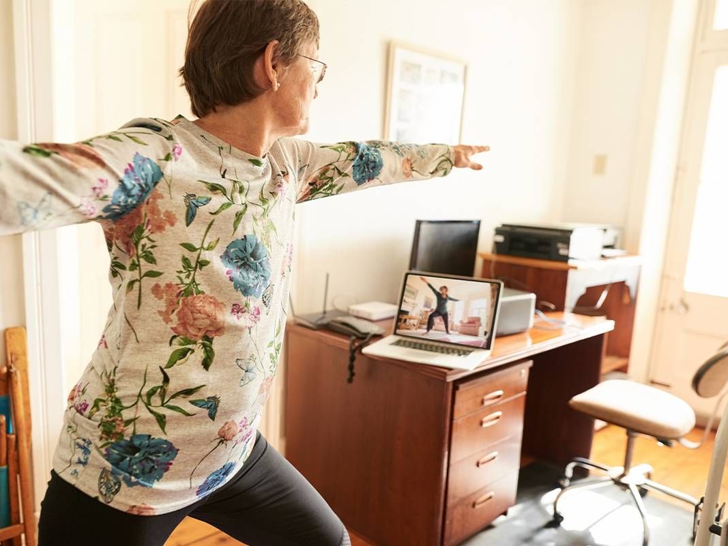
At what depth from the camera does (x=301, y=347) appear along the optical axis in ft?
7.11

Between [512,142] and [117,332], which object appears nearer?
[117,332]

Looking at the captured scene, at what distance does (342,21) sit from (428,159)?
42.1 inches

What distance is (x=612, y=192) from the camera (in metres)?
3.54

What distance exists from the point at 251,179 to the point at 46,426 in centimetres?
130

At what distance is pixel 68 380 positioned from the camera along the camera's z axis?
196 cm

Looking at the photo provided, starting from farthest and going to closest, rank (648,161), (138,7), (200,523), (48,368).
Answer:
(648,161) → (138,7) → (200,523) → (48,368)

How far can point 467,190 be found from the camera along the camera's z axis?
2.95 meters

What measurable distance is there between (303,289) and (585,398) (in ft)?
4.21

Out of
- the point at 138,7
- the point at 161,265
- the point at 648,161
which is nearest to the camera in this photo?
the point at 161,265

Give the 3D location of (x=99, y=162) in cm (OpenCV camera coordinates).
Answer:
(-33, -14, 67)

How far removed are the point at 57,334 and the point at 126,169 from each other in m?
1.20

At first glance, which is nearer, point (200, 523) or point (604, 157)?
point (200, 523)

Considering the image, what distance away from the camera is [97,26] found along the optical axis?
276 cm

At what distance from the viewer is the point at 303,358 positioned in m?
2.16

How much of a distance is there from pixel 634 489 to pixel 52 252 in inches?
94.6

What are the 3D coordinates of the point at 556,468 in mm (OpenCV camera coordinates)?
(973, 990, 2777)

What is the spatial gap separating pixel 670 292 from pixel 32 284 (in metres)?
3.52

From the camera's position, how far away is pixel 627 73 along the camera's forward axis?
135 inches

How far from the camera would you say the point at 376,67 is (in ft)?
7.77

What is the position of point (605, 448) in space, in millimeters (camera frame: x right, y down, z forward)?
(1335, 969, 3044)

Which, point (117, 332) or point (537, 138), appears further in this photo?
point (537, 138)

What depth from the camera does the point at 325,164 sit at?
48.4 inches
